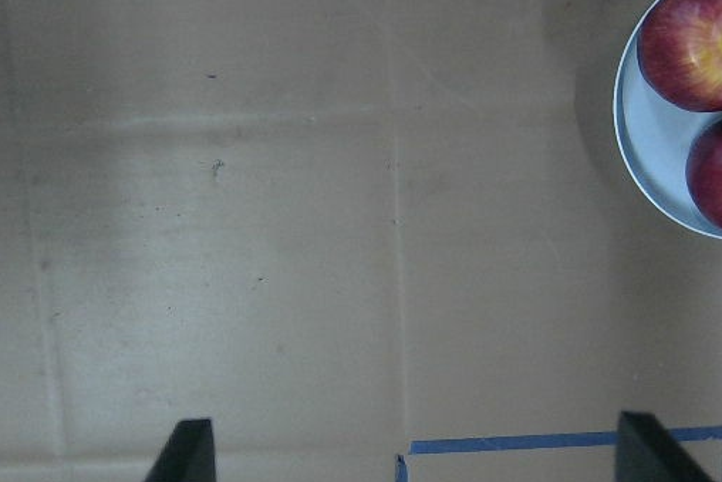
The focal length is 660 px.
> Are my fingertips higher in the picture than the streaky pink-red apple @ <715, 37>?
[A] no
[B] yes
A
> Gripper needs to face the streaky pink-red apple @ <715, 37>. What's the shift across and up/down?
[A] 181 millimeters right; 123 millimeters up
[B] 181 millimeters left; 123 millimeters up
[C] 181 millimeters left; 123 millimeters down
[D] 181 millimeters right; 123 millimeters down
A
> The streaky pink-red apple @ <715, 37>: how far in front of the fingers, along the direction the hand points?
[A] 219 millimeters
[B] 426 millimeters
A
